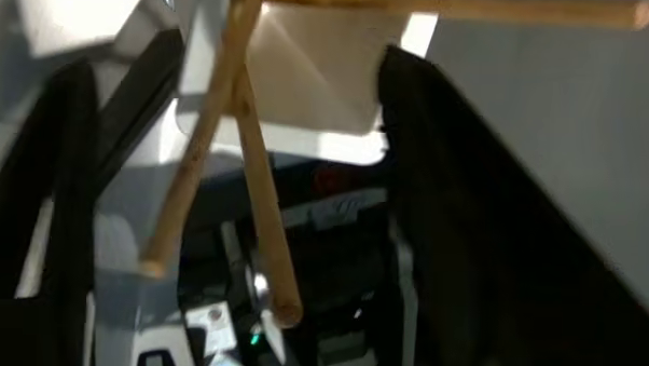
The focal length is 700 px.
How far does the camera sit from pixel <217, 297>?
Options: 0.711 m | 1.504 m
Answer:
0.711 m
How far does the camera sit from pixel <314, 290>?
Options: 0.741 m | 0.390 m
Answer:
0.741 m
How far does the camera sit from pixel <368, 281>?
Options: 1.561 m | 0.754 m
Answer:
0.754 m
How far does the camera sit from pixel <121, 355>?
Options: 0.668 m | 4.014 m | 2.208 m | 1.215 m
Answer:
0.668 m
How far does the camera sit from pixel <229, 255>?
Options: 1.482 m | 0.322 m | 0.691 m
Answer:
0.691 m
